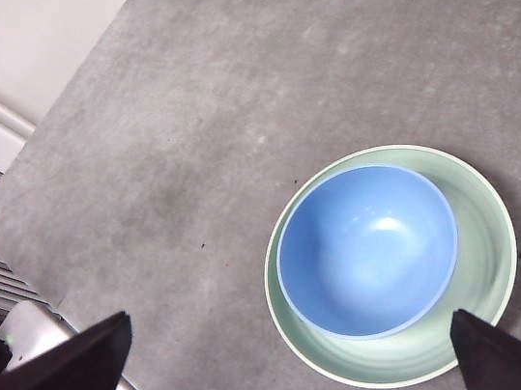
Can you confirm the bowl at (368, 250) lies to the right of the end effector? Return a boolean. True
Robot, how far forward along the tool axis is the plate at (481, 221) from your fingertips? The plate is 8.4 inches ahead.
Please report the left/right offset of the plate from the gripper. From here, 5.8 inches to the right.
How much more forward travel do the fingers need to be level with the bowl? Around 9.3 inches to go.
